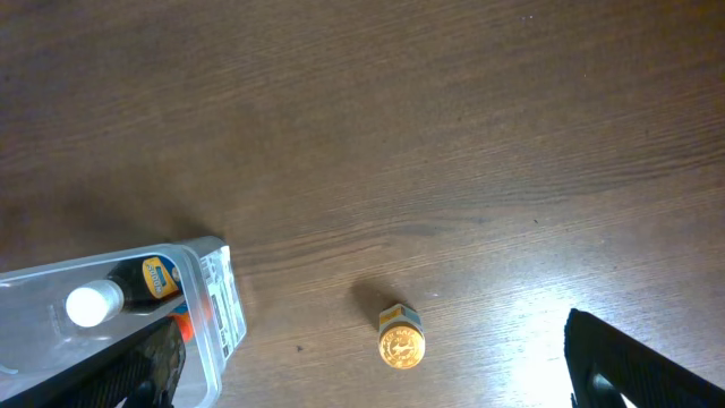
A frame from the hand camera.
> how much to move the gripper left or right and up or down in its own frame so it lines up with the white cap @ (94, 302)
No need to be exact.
To center the white cap @ (94, 302) on the tool axis, the gripper moves 19 cm left and 10 cm down.
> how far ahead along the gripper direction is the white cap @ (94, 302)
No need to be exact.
Projected onto the approach axis, the distance from the fingertips to the white cap @ (94, 302) comes to 13 cm.
